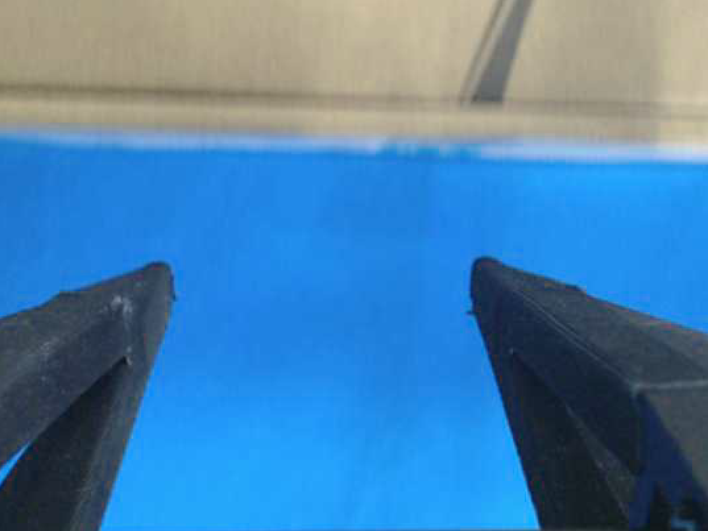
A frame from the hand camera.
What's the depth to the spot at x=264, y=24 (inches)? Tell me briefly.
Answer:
Close to 5.5 inches.
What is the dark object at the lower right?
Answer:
It looks like one of the gripper's fingers.
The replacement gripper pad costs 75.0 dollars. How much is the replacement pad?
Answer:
75.0 dollars
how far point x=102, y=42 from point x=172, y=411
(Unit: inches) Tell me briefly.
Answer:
Straight line: 4.3 inches.
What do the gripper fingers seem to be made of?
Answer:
They seem to be made of dark grey or black plastic or rubber.
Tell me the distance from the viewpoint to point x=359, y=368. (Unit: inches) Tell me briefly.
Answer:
Around 8.7 inches.
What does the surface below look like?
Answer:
It is a plain, bright blue surface with a beige area beyond its far edge.
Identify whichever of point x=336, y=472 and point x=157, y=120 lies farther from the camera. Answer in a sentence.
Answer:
Point x=336, y=472, it's more distant.
